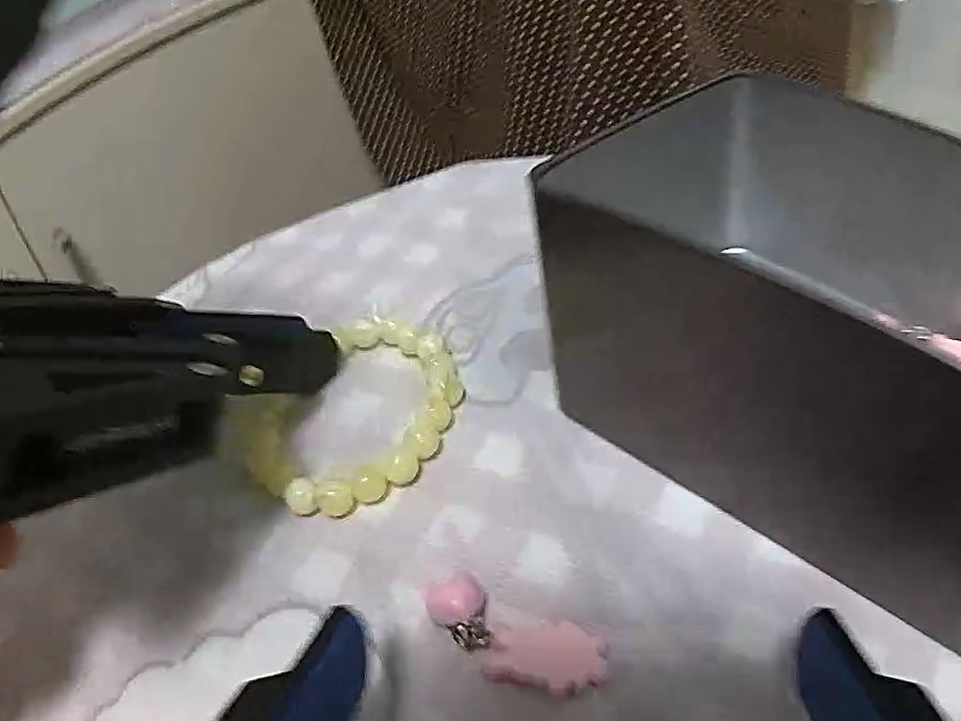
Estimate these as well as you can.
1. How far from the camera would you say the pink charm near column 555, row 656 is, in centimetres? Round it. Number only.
13
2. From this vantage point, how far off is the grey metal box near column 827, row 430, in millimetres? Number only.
113
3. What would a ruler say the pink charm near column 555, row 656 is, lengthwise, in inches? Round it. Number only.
1
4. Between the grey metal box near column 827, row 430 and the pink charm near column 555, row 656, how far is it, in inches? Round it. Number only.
3
